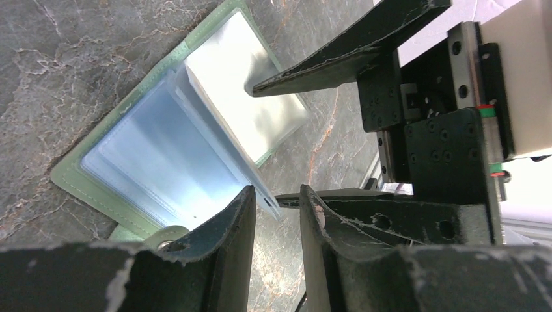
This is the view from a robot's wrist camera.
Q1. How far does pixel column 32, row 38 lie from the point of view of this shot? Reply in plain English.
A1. Maybe 117 millimeters.

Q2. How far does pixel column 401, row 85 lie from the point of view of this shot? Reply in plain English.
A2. Maybe 163 millimeters.

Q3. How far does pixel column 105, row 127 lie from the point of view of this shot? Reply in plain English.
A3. Maybe 139 millimeters.

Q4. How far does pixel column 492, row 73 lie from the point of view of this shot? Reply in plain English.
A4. Maybe 117 millimeters.

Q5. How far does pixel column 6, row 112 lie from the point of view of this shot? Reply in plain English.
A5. Maybe 111 millimeters.

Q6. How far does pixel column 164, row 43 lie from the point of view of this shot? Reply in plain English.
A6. Maybe 164 millimeters.

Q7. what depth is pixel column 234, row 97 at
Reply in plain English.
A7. 210 millimeters.

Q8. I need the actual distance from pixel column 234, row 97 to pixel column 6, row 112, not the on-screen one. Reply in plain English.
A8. Roughly 127 millimeters.

